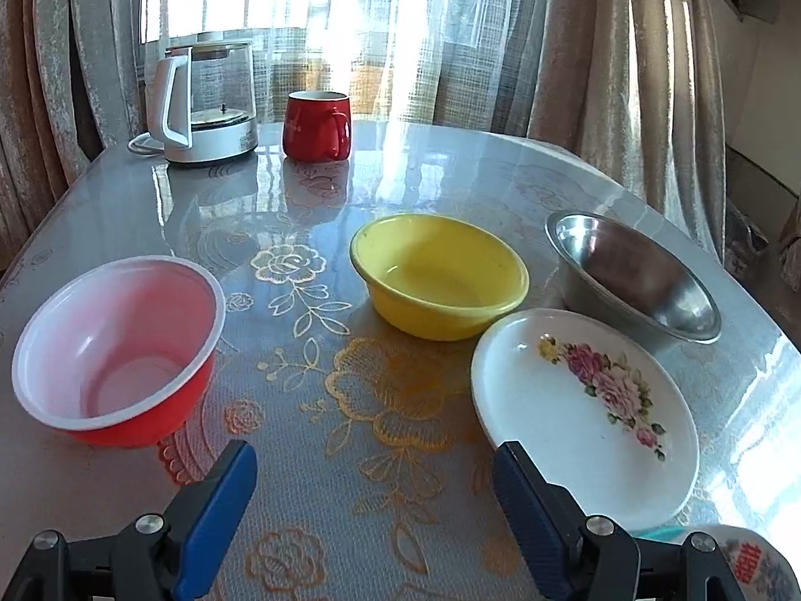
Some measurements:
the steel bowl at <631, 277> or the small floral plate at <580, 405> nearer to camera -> the small floral plate
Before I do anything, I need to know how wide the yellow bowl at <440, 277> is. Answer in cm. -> 10.7 cm
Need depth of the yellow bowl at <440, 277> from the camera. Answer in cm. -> 29.0 cm
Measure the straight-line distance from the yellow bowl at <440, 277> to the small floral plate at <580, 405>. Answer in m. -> 0.139 m
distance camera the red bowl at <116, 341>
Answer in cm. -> 19.6 cm
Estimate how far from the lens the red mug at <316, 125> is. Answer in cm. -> 41.8 cm
